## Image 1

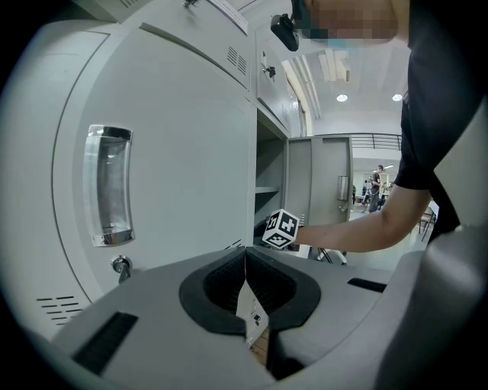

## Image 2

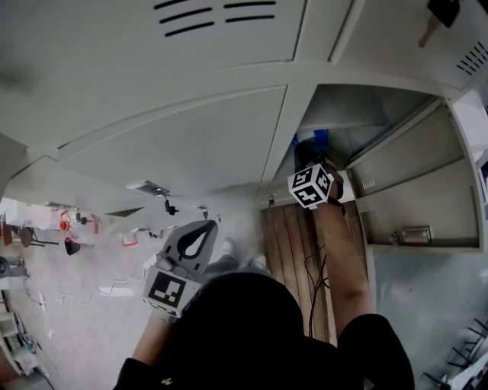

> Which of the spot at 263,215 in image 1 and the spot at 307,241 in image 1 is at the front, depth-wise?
The spot at 307,241 in image 1.
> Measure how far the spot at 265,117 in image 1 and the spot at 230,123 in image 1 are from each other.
Approximately 6.5 in.
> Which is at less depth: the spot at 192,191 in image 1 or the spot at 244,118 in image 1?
The spot at 192,191 in image 1.
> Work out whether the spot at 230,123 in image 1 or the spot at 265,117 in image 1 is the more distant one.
The spot at 265,117 in image 1.
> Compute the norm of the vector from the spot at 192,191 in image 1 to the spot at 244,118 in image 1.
Approximately 7.2 in.
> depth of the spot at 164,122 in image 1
Approximately 3.9 in.
